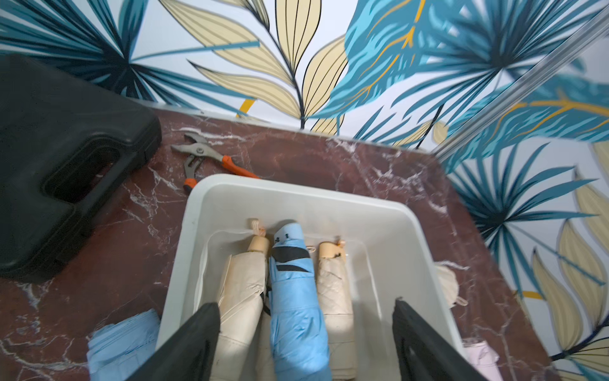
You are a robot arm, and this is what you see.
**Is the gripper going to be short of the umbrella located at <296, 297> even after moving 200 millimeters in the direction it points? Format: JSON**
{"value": false}

